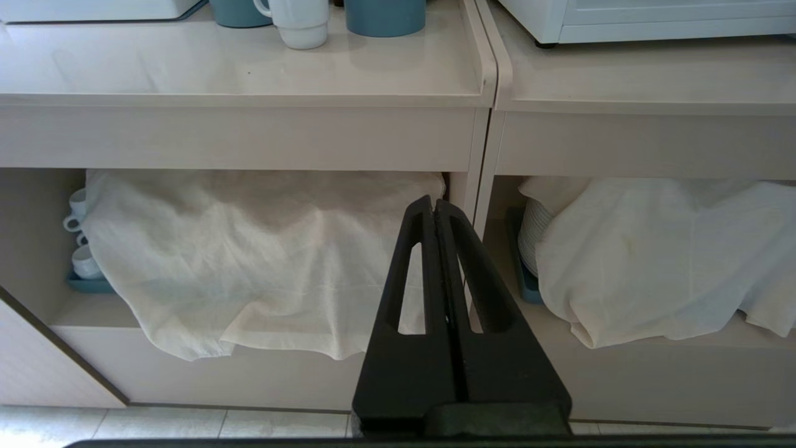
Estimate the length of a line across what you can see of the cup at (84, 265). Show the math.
Real span ≈ 6.8 cm
Opposite edges: (77, 250), (92, 279)
Span in pixels = √((92 - 77)² + (279 - 250)²) = 33 px
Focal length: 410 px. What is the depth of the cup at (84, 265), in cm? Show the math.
Depth = focal length × real span / span in pixels = 410 × 6.8 / 33 = 84.5 cm
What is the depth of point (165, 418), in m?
1.061
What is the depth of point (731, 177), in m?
0.495
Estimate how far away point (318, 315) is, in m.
0.776
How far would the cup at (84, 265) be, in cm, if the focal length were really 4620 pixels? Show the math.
Depth = focal length × real span / span in pixels = 4620 × 6.8 / 33 = 952.0 cm
